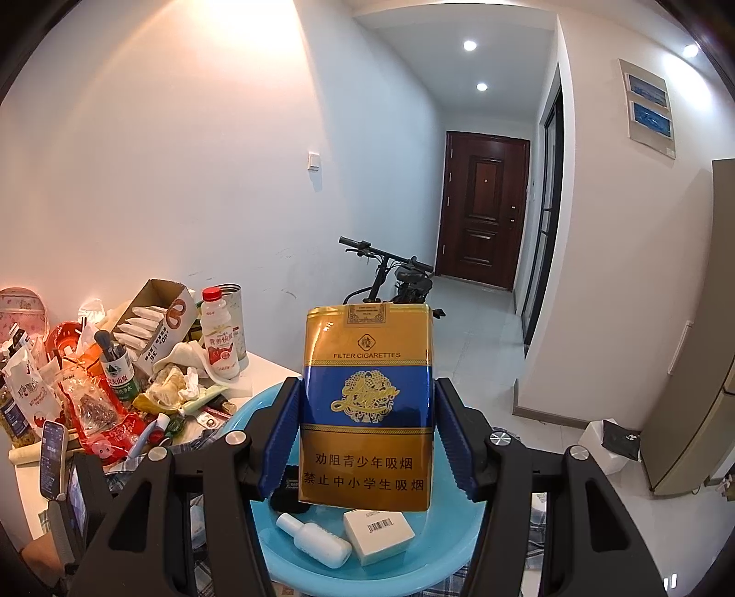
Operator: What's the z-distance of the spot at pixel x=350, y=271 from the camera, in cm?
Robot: 184.8 centimeters.
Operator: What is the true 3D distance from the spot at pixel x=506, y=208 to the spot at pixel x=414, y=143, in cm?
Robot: 170.8 centimeters.
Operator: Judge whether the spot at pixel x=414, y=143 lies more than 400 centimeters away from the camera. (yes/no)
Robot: No.
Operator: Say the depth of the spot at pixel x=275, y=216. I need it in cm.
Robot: 114.4 centimeters.
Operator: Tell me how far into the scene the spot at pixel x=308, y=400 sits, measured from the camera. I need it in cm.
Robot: 10.8 centimeters.
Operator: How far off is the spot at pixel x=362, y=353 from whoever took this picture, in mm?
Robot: 112 millimeters.
